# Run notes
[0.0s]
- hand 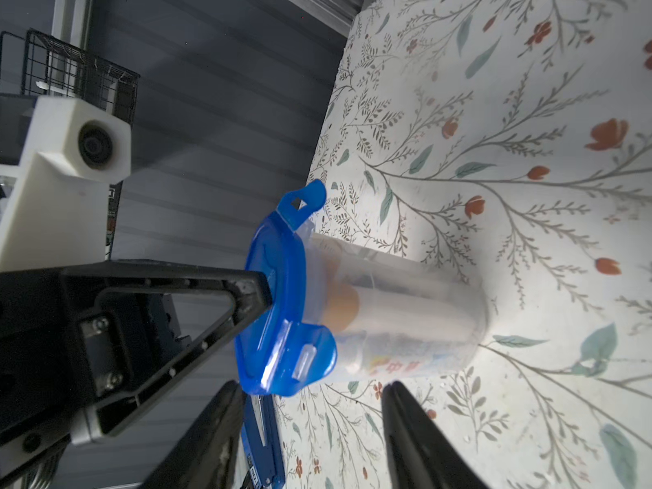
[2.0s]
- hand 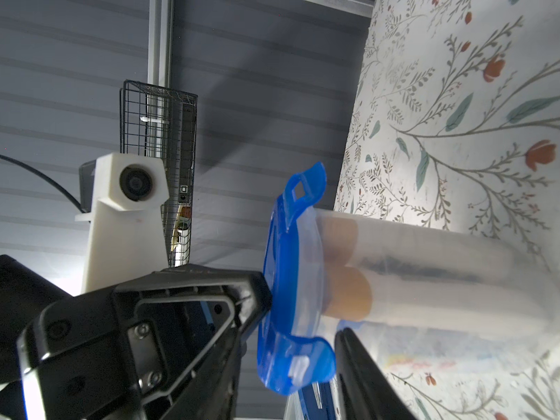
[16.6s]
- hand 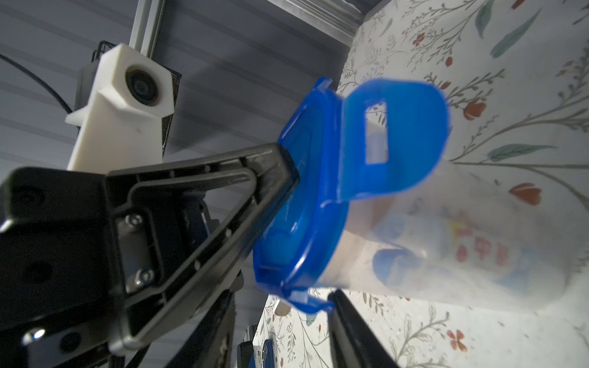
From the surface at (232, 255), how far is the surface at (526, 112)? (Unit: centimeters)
19.9 cm.
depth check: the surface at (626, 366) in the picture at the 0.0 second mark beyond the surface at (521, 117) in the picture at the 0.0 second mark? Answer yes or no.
No.
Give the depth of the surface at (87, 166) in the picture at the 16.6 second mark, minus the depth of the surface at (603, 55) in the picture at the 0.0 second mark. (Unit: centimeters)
-5.7 cm.
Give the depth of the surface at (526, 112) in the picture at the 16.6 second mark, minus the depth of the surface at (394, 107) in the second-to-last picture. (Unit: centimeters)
-14.2 cm.
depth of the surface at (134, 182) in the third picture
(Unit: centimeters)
8.7 cm.
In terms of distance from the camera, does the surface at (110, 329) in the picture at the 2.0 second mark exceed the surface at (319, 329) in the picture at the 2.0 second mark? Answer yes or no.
Yes.
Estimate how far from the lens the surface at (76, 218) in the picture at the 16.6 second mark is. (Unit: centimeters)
7.4 cm.
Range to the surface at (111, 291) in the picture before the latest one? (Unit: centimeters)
12.1 cm.
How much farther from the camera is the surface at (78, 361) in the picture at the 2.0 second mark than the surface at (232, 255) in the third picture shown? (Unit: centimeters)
2.7 cm.
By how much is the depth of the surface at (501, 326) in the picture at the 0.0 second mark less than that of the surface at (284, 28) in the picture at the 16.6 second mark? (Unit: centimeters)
27.1 cm.
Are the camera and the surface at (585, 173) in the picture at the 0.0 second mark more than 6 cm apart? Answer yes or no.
Yes.
